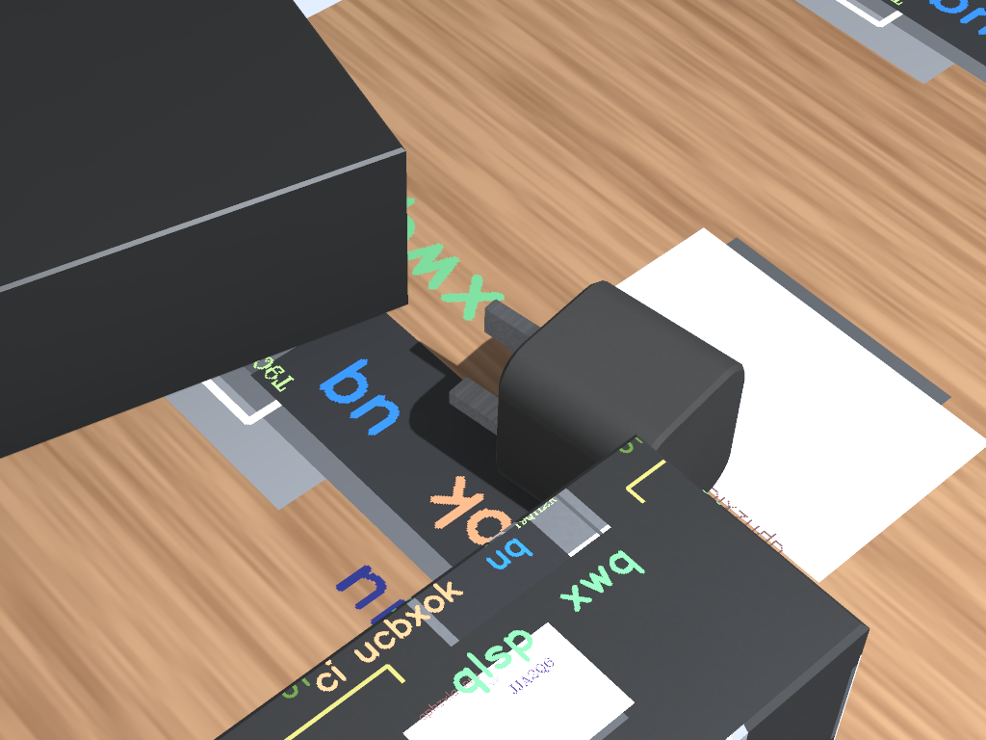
i need the depth for the plug seen at (604, 391)
408 mm
What distance is the surface at (92, 140) from the camera at?
440 mm
How far off is the surface at (283, 39) from the plug seen at (604, 391)?
128 mm
